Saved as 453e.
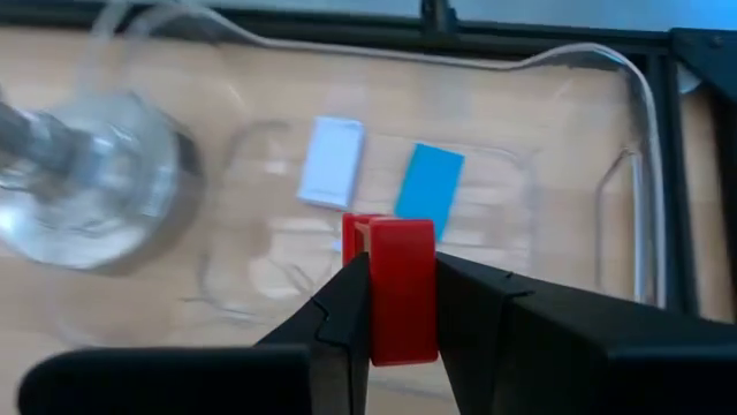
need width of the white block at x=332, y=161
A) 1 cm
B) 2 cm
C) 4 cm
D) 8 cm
C) 4 cm

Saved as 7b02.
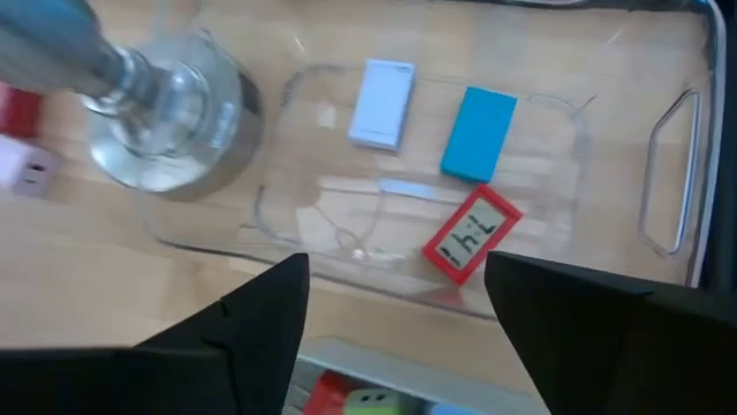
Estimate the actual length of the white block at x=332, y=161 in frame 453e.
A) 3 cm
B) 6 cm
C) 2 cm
B) 6 cm

